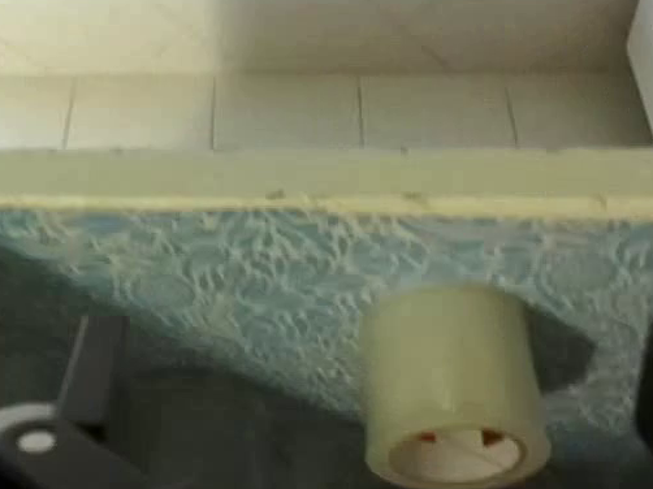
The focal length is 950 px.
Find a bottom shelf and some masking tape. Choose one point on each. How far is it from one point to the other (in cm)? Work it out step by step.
Bottom shelf: at (168, 275), depth ≈ 31.6 cm
Masking tape: at (449, 380), depth ≈ 30.5 cm
Difference in the image plane ≈ 9.6 cm
Depth difference = 31.6 - 30.5 = 1.1 cm
Total distance = √(difference in the image plane² + depth difference²) = √(9.6² + 1.1²) = 9.7 cm
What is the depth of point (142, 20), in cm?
69.8
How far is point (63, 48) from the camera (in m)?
0.725
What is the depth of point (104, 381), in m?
0.132
